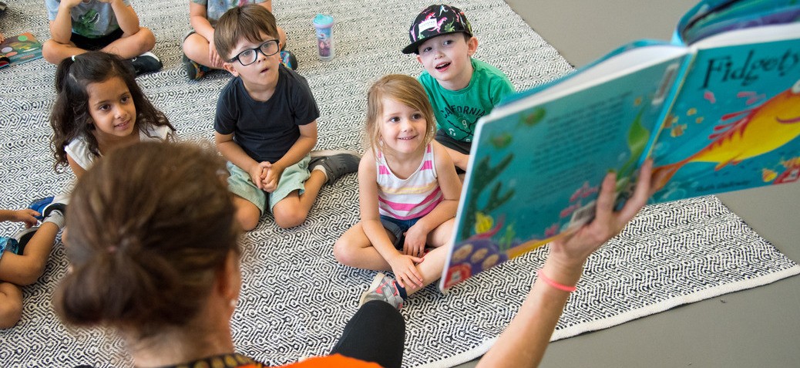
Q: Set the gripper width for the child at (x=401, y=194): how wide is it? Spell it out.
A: twenty-five centimetres
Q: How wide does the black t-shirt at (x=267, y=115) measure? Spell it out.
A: twenty-nine centimetres
